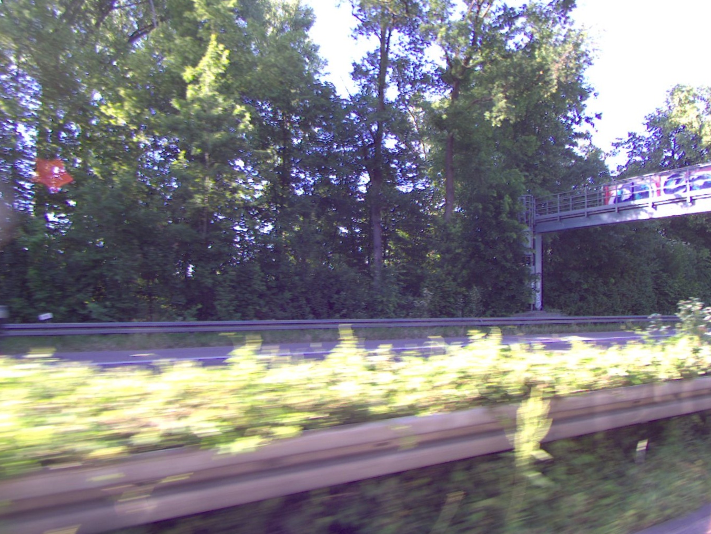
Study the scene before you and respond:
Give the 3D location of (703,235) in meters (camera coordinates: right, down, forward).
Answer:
(27.73, -2.33, 43.52)

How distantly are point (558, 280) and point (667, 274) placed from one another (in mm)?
10753

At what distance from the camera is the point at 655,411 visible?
460 cm

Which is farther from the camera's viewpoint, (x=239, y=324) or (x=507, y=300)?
(x=507, y=300)

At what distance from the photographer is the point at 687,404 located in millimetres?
4874

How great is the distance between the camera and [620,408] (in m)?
4.29

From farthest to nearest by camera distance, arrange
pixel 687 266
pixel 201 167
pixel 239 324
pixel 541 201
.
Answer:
pixel 687 266 → pixel 541 201 → pixel 201 167 → pixel 239 324

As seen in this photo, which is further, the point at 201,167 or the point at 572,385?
the point at 201,167

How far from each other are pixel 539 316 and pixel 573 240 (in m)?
12.2

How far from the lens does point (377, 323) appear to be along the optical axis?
2021cm

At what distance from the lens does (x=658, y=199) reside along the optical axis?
946 inches

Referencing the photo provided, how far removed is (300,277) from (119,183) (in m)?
7.99

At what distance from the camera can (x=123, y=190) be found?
17.4 m

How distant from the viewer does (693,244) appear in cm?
4184

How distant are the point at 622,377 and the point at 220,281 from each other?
655 inches

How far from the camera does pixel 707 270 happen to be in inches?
1646

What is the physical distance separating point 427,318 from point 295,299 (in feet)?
18.0

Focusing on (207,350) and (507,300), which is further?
(507,300)

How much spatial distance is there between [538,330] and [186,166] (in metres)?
16.6

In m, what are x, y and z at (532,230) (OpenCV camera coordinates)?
(9.64, -1.89, 29.25)

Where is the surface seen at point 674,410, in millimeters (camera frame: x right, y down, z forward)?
(2926, 1269, 4919)

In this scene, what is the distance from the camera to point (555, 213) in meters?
27.9

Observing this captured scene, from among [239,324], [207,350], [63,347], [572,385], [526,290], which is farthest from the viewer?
[526,290]
